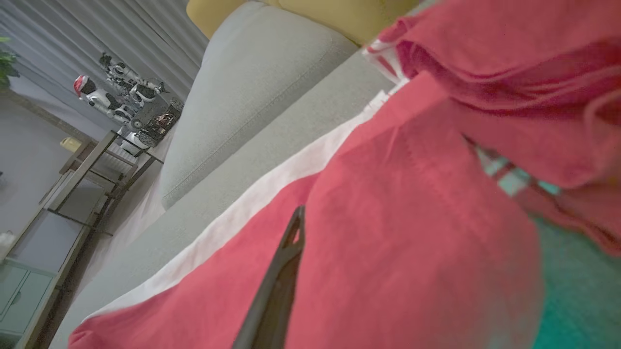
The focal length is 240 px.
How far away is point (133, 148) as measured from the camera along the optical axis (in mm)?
3053

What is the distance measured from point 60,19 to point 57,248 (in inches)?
102.61

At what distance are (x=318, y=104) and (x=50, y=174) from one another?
3.405 meters

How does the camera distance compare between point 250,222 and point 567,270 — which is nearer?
point 567,270

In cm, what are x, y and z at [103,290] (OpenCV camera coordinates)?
(-29.1, 13.5, 32.5)

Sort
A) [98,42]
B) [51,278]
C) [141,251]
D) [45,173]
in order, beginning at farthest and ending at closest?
1. [98,42]
2. [45,173]
3. [51,278]
4. [141,251]

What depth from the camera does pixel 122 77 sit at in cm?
264.8

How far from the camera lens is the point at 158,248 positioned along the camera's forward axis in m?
0.275

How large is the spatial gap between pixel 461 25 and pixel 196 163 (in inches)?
19.86

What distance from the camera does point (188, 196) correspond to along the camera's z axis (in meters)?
0.318

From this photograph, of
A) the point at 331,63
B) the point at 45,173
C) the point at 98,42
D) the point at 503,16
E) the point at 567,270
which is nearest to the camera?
the point at 567,270

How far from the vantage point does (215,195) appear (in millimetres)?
259

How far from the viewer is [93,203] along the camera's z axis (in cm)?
215.5

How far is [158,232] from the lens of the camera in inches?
12.23

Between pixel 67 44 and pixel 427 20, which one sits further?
pixel 67 44

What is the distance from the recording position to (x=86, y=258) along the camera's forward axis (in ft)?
6.645

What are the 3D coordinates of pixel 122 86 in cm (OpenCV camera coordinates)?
(-220.4, -126.3, 271.7)

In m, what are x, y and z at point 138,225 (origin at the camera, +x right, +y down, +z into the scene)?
(-1.178, 0.213, 1.610)

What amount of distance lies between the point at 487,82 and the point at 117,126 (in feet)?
13.973

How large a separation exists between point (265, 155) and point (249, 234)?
0.406 ft

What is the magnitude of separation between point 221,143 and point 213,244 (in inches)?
14.92

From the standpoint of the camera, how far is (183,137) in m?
0.583

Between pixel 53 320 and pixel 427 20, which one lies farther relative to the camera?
pixel 53 320
